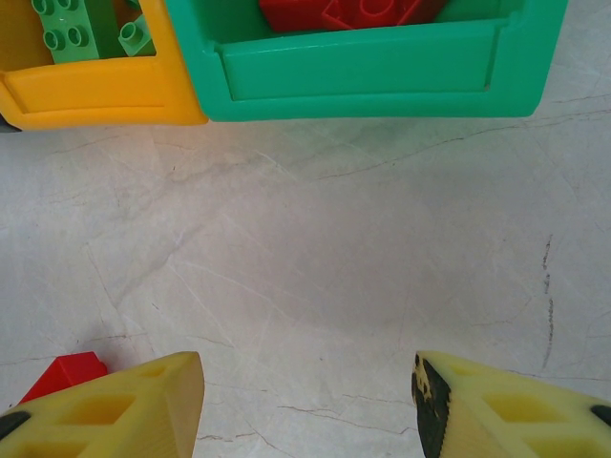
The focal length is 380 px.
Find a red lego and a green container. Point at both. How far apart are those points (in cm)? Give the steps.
Red lego: pixel (345, 14), depth: about 14.9 cm
Green container: pixel (478, 62), depth: about 11.3 cm
Difference across the image: about 5.1 cm
Depth difference = 14.9 - 11.3 = 3.6 cm
Straight-line distance = sqrt(difference across the image^2 + depth difference^2) = sqrt(5.1^2 + 3.6^2) = 6.2 cm
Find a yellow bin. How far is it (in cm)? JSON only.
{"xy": [124, 90], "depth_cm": 16.1}
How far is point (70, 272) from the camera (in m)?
0.207
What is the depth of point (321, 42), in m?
0.125
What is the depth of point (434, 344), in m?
0.139
